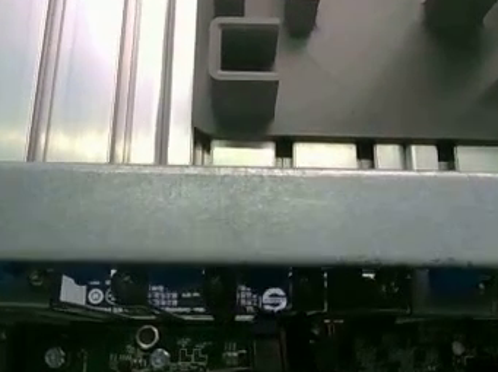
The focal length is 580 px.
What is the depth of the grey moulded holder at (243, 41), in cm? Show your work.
True span ≈ 2.9 cm
Edge pixels: (209, 73), (276, 74)
Span in pixels = √((276 - 209)² + (74 - 73)²) = 67 px
Depth = focal length · true span / span in pixels = 580 · 2.9 / 67 = 25.1 cm
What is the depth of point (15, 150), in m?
0.28
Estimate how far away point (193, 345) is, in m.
0.23
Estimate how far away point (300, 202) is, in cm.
9.7
